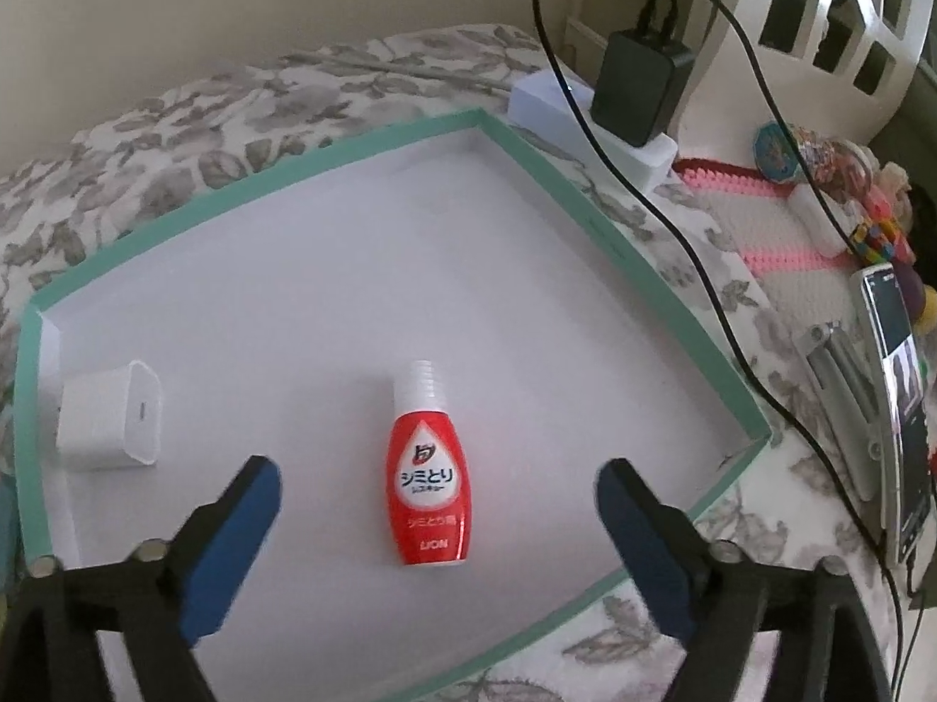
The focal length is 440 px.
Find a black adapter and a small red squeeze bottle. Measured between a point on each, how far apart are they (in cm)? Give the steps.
Black adapter: pixel (644, 72), depth ≈ 18.3 cm
Small red squeeze bottle: pixel (428, 478), depth ≈ 13.6 cm
Offset in the image plane ≈ 22.2 cm
Depth offset = 18.3 − 13.6 = 4.7 cm
Distance = √(offset in the image plane² + depth offset²) = √(22.2² + 4.7²) = 22.7 cm
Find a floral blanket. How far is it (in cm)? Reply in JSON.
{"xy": [581, 691], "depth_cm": 11.4}
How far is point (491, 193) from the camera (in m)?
0.231
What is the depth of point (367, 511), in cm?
15.0
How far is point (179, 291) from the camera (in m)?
0.198
